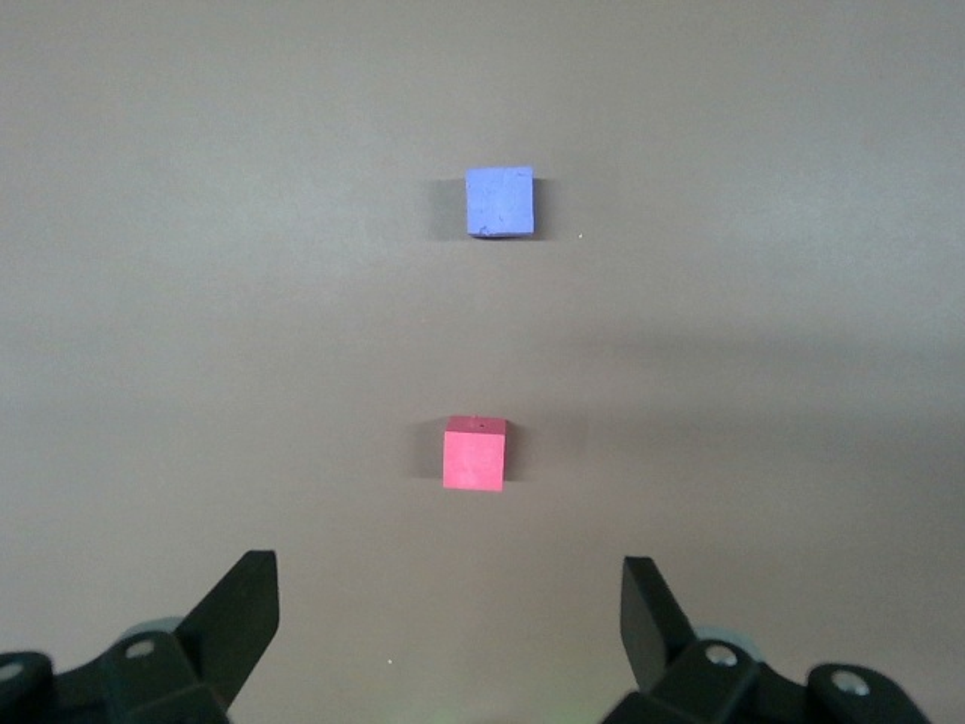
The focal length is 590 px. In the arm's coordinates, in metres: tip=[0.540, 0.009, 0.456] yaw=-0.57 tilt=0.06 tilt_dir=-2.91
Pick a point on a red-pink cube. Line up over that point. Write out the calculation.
Red-pink cube: at (474, 453)
Where the gripper would land: (494, 371)
Error right in the image ≈ -0.021 m
Error up in the image ≈ -0.075 m
Image right, in the arm's axes = (cos(yaw), sin(yaw)) = (cos(-0.57), sin(-0.57)) = (0.842, -0.540)
Image up, in the arm's axes = (-sin(yaw), cos(yaw)) = (0.540, 0.842)
Move = error right × image right + error up × image up = -0.021 × (0.842, -0.540) + (-0.075) × (0.540, 0.842) = (-0.058, -0.052) m
Target = tip + move = (0.540, 0.009) + (-0.058, -0.052) = (0.482, -0.043) m
Length of the move = √((-0.058)² + (-0.052)²) = 0.078 m
Lined up to begin with (within 0.02 m)? 0.078 ≥ 0.02, so no
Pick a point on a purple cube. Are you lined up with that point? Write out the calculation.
Purple cube: at (499, 201)
Where the gripper would land: (494, 371)
Error right in the image ≈ 0.009 m
Error up in the image ≈ 0.165 m
Image right, in the arm's axes = (cos(yaw), sin(yaw)) = (cos(-0.57), sin(-0.57)) = (0.842, -0.540)
Image up, in the arm's axes = (-sin(yaw), cos(yaw)) = (0.540, 0.842)
Move = error right × image right + error up × image up = 0.009 × (0.842, -0.540) + 0.165 × (0.540, 0.842) = (0.097, 0.134) m
Target = tip + move = (0.540, 0.009) + (0.097, 0.134) = (0.637, 0.143) m
Length of the move = √(0.097² + 0.134²) = 0.165 m
Lined up (within 0.02 m)? 0.165 ≥ 0.02, so no
